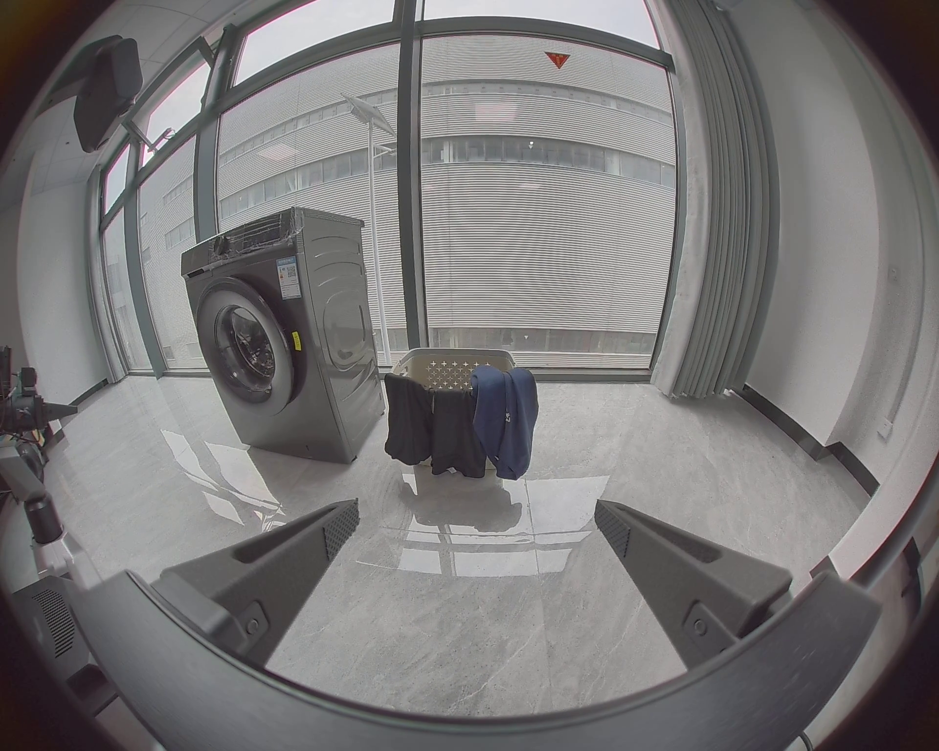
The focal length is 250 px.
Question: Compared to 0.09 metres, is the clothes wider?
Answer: yes

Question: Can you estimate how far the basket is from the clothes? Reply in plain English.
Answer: Straight line: 0.292 metres.

